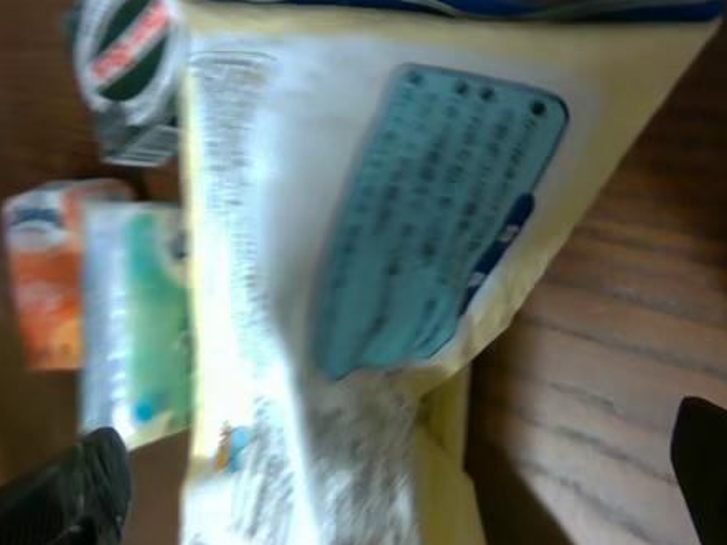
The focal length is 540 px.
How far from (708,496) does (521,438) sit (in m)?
0.07

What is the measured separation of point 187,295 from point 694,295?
138 mm

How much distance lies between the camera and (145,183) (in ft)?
0.74

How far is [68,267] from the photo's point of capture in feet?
0.69

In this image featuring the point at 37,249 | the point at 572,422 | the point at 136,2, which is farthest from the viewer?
the point at 37,249

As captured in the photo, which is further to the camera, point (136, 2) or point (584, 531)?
point (136, 2)

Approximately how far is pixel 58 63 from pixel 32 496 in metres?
0.24

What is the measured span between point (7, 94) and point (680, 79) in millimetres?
303

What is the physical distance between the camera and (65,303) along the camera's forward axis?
0.21m

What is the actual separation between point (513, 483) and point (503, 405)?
0.02 metres

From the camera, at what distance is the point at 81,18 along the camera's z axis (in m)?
0.20

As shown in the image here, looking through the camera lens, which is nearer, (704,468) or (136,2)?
(704,468)

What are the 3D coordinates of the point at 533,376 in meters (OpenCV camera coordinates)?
(0.047, 0.029, 0.147)

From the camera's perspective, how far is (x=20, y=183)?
277 millimetres

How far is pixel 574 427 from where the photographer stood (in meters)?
0.14

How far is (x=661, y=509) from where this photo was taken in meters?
0.13

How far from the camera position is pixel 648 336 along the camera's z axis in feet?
0.43

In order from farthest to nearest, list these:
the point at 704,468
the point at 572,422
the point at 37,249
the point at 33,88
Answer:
the point at 33,88 > the point at 37,249 > the point at 572,422 > the point at 704,468

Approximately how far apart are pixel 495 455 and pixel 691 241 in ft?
0.26

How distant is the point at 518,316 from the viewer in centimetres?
14.7

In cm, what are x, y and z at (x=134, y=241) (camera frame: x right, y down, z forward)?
(-6.7, -0.9, 15.8)

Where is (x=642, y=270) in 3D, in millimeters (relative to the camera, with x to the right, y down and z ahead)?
(69, 0, 130)

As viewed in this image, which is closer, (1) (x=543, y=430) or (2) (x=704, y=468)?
(2) (x=704, y=468)
